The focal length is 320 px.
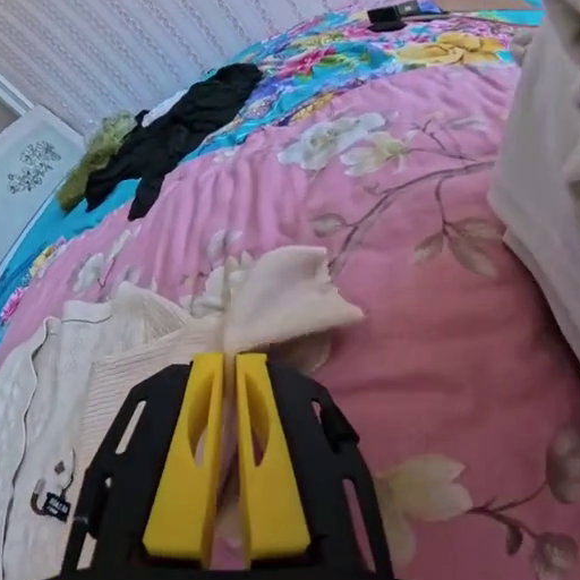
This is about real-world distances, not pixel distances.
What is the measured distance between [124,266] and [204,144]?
371 millimetres

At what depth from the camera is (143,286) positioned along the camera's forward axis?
16.87 inches

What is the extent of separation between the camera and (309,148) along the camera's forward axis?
434 millimetres

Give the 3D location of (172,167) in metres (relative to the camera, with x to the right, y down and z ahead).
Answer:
(-0.261, -0.298, 0.696)

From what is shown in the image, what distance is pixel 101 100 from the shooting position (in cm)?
164.7

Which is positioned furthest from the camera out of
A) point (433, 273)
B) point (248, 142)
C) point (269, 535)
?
point (248, 142)

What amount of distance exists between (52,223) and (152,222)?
105.1 cm

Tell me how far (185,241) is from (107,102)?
1.951 metres

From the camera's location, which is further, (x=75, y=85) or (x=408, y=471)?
(x=75, y=85)

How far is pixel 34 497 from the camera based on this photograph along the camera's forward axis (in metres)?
0.248

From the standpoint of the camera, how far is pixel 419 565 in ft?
0.411

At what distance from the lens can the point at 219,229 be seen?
0.419m

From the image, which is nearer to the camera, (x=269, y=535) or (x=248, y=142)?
(x=269, y=535)

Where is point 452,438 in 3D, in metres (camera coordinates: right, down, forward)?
(0.102, 0.083, 0.167)

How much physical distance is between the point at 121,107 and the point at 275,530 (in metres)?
2.309

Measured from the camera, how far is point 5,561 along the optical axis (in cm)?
19.2

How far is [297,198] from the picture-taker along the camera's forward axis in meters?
0.382

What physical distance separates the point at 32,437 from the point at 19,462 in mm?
43

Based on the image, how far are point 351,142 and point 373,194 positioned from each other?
119 mm

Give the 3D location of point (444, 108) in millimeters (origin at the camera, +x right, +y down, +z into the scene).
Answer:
(212, -247, 378)

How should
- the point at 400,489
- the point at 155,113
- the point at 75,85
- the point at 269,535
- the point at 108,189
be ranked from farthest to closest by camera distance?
the point at 75,85 > the point at 155,113 > the point at 108,189 > the point at 400,489 > the point at 269,535

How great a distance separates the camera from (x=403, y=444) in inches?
6.94

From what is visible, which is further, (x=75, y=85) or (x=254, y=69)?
(x=75, y=85)
